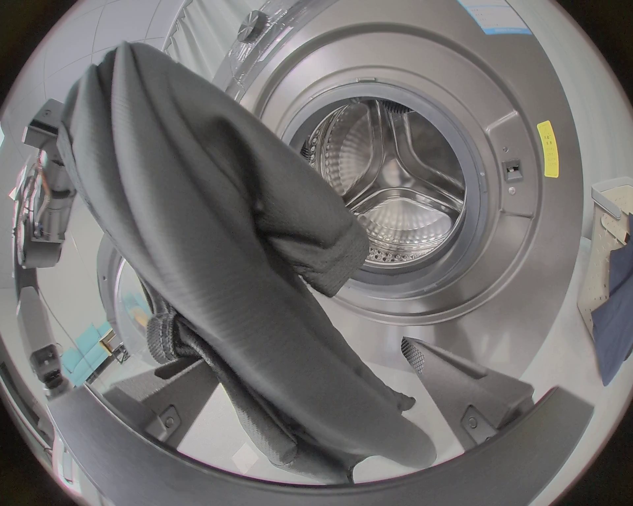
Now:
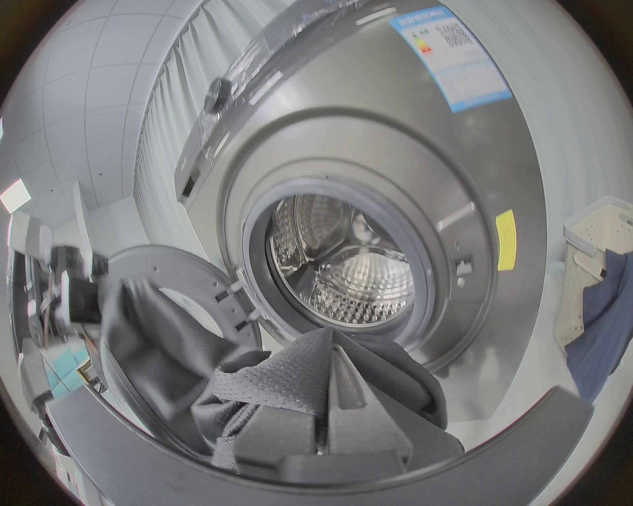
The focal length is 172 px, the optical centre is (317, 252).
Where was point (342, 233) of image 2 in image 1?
[371, 179]
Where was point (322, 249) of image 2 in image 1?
[350, 196]
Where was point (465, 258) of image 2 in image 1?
[514, 164]
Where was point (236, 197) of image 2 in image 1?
[269, 121]
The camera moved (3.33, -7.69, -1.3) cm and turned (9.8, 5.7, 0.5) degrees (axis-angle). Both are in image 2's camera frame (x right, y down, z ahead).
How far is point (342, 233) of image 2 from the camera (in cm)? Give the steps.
Match in image 1: (371, 179)
Lens distortion: too large to triangulate
Depth ≈ 52.1 cm
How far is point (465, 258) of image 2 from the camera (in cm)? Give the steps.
Match in image 1: (514, 164)
Lens distortion: too large to triangulate
Depth ≈ 14.0 cm
